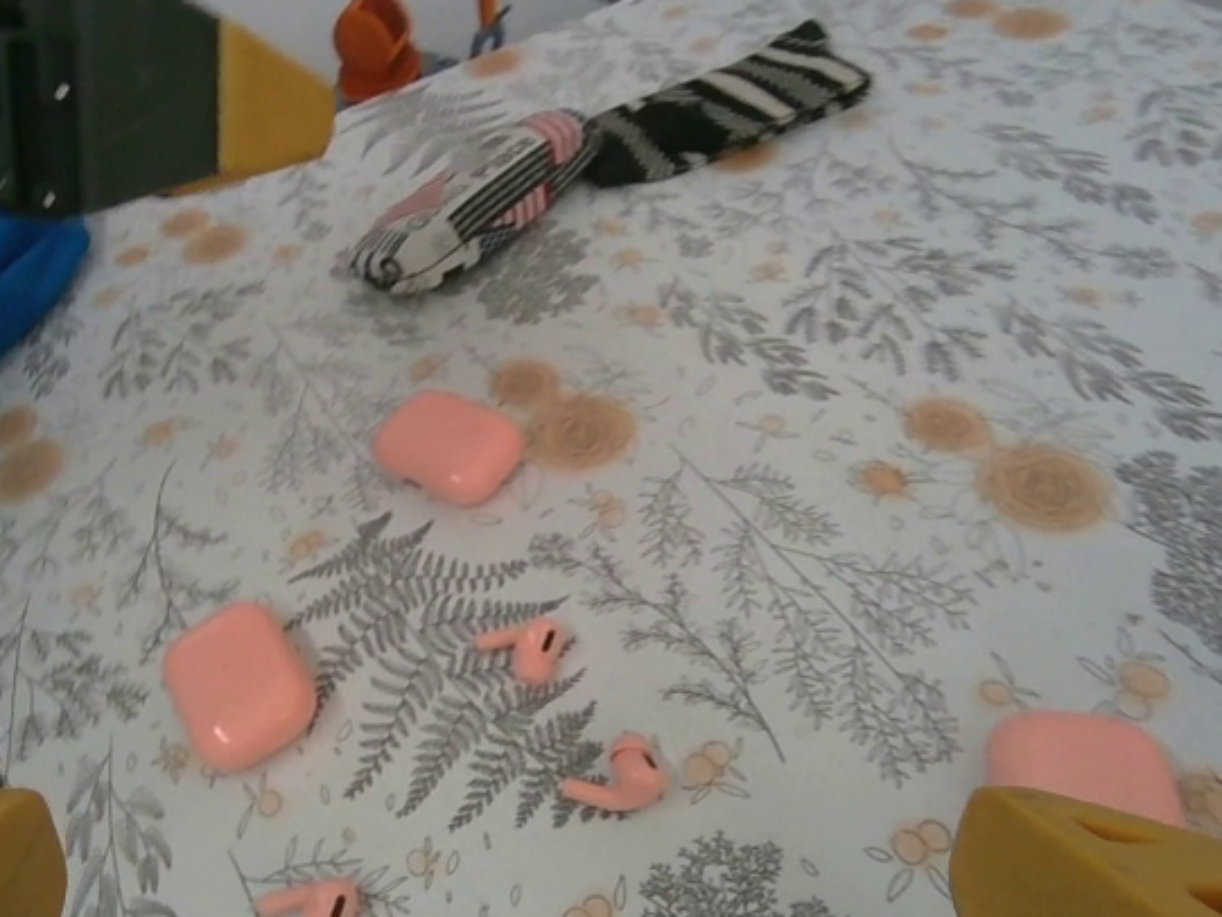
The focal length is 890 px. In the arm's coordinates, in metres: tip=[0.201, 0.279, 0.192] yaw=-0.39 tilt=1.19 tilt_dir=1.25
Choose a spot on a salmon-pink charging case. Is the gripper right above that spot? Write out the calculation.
Salmon-pink charging case: at (446, 443)
Where the gripper would land: below the picture
Error right in the picture: about -0.051 m
Error up in the picture: about 0.220 m
Picture right, in the arm's axes = (cos(yaw), sin(yaw)) = (cos(-0.39), sin(-0.39)) = (0.925, -0.380)
Picture up, in the arm's axes = (-sin(yaw), cos(yaw)) = (0.380, 0.925)
Move = error right * picture right + error up * picture up = -0.051 * (0.925, -0.380) + 0.220 * (0.380, 0.925) = (0.036, 0.223) m
New position = tip + move = (0.201, 0.279) + (0.036, 0.223) = (0.237, 0.502) m
Length of the move = sqrt(0.036^2 + 0.223^2) = 0.226 m
Lined up (within 0.02 m)? 0.226 >= 0.02, so no
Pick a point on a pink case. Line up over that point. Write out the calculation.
Pink case: at (236, 676)
Where the gripper would land: below the picture
Error right in the picture: about -0.122 m
Error up in the picture: about 0.123 m
Picture right, in the arm's axes = (cos(yaw), sin(yaw)) = (cos(-0.39), sin(-0.39)) = (0.925, -0.380)
Picture up, in the arm's axes = (-sin(yaw), cos(yaw)) = (0.380, 0.925)
Move = error right * picture right + error up * picture up = -0.122 * (0.925, -0.380) + 0.123 * (0.380, 0.925) = (-0.066, 0.160) m
New position = tip + move = (0.201, 0.279) + (-0.066, 0.160) = (0.135, 0.439) m
Length of the move = sqrt((-0.066)^2 + 0.160^2) = 0.173 m
Lined up to begin with (within 0.02 m)? 0.173 >= 0.02, so no
